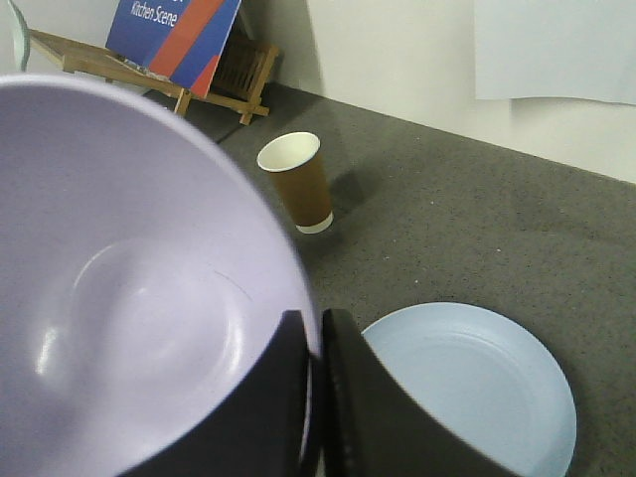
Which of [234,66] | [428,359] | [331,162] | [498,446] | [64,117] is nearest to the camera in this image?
[64,117]

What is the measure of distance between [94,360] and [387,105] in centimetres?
81.9

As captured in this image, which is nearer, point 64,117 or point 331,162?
point 64,117

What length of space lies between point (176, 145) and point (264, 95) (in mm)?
997

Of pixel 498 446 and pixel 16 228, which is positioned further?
pixel 498 446

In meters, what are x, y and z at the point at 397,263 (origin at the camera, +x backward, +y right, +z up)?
(-0.637, 0.096, -0.056)

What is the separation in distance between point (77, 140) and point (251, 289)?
0.063 m

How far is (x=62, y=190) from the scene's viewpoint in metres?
0.141

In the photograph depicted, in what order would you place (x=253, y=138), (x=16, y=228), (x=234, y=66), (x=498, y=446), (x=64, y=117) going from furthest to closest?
(x=234, y=66) > (x=253, y=138) > (x=498, y=446) > (x=16, y=228) > (x=64, y=117)

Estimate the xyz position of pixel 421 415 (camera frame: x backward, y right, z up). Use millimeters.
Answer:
(-74, 15, -29)

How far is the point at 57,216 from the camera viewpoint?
0.147 meters

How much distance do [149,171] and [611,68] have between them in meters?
0.598

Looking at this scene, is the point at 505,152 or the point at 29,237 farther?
the point at 505,152

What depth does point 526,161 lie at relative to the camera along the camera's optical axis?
730 mm

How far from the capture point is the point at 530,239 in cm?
61.5

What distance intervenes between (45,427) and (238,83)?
955 millimetres

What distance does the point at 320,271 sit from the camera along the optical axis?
660 millimetres

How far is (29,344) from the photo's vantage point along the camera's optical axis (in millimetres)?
153

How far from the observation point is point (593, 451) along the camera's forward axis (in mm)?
418

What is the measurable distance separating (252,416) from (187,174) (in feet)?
0.261

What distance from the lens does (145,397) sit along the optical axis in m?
0.157

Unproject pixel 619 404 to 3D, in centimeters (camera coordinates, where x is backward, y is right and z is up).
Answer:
(-44.2, 26.3, -16.4)

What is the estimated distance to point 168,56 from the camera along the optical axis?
917mm
